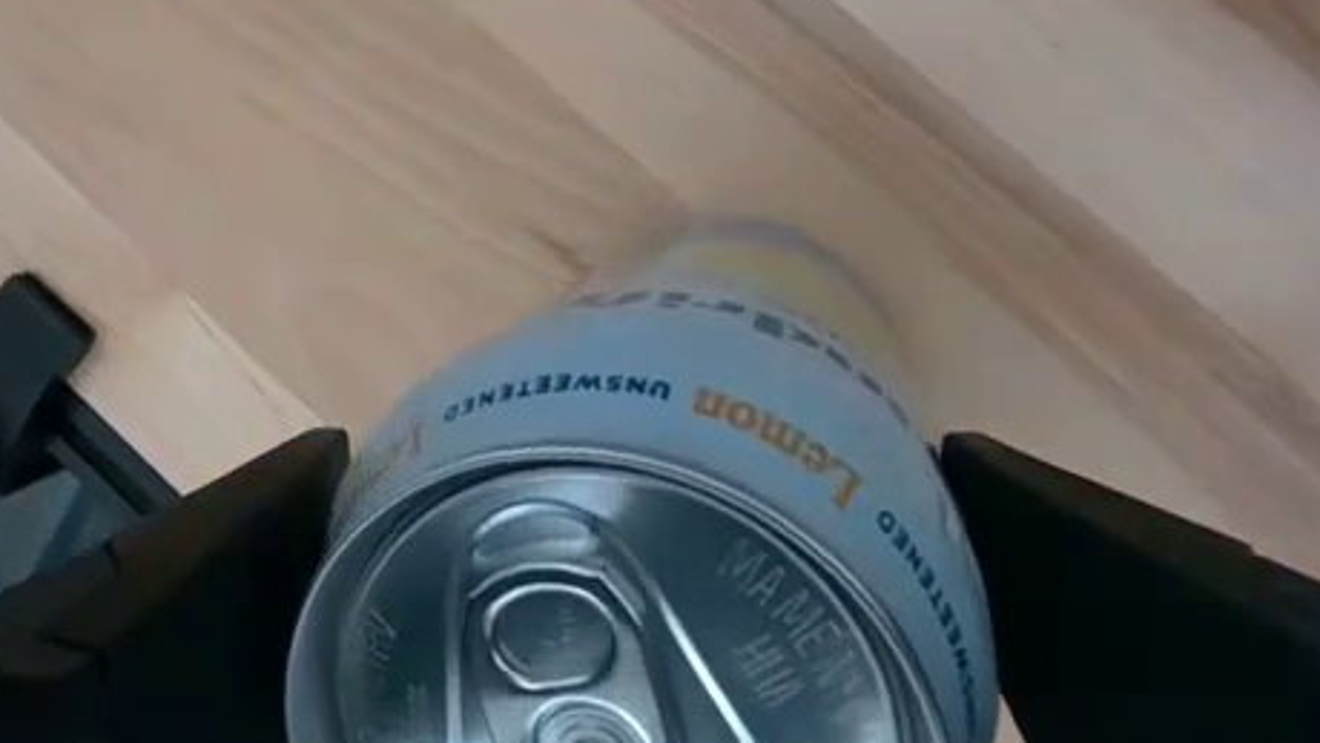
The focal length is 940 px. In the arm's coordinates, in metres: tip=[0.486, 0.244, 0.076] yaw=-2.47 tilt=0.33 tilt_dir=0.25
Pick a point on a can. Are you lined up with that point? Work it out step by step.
Can: at (647, 606)
Spot straight below the gripper: (643, 458)
Gap right in the image ≈ 0.007 m
Gap up in the image ≈ 0.003 m
Image right, in the arm's axes = (cos(yaw), sin(yaw)) = (cos(-2.47), sin(-2.47)) = (-0.783, -0.622)
Image up, in the arm's axes = (-sin(yaw), cos(yaw)) = (0.622, -0.783)
Move = gap right · image right + gap up · image up = 0.007 · (-0.783, -0.622) + 0.003 · (0.622, -0.783) = (-0.004, -0.007) m
Target = tip + move = (0.486, 0.244) + (-0.004, -0.007) = (0.482, 0.237) m
Length of the move = √((-0.004)² + (-0.007)²) = 0.008 m
Lined up (within 0.02 m)? 0.008 < 0.02, so yes
